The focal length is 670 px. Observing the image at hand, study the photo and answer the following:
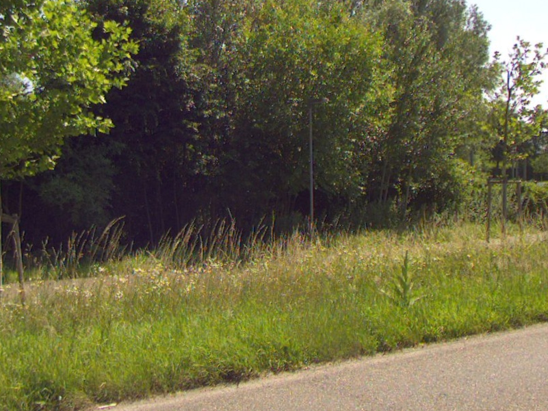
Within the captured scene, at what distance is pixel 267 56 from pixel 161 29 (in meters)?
3.25

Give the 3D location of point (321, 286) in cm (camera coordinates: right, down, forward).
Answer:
(56, 95, 863)

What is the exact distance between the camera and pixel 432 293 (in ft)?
23.5

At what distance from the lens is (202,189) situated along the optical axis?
69.7ft

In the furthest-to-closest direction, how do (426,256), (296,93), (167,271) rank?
(296,93) → (426,256) → (167,271)

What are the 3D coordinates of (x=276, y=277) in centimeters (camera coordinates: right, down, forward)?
(1, 83, 835)

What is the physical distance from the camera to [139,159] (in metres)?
20.9

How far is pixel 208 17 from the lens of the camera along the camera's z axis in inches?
857

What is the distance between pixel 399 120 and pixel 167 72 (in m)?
9.32

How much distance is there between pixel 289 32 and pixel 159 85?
410 cm

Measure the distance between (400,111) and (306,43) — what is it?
21.0 ft

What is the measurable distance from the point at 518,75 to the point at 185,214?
1278 cm

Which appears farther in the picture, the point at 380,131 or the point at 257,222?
the point at 380,131

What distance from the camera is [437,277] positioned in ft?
27.7

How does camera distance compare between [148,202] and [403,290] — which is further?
[148,202]

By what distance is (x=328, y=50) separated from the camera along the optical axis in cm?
2057

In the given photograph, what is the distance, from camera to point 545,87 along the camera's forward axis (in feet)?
54.1

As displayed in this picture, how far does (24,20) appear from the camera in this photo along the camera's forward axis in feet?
29.4

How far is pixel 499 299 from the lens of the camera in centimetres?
757

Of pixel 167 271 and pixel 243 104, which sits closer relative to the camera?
pixel 167 271

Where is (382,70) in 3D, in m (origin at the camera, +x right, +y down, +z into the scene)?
(3.96, -4.93, 26.25)

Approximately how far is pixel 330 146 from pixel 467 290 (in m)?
14.5

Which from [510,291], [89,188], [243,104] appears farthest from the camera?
[243,104]
